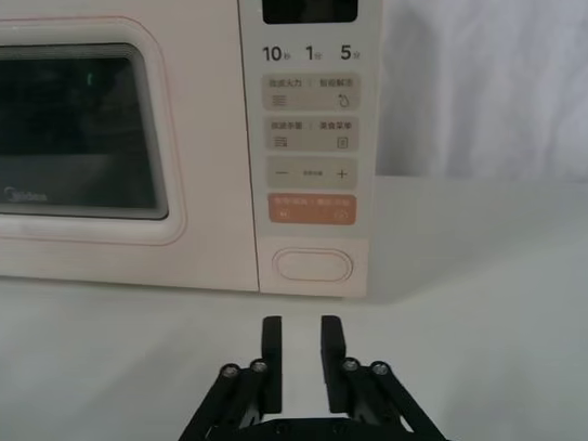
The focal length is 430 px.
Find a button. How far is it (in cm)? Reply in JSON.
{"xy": [326, 264], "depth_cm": 30.5}
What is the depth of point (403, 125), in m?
0.60
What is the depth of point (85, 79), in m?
0.27
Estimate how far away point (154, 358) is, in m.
0.29
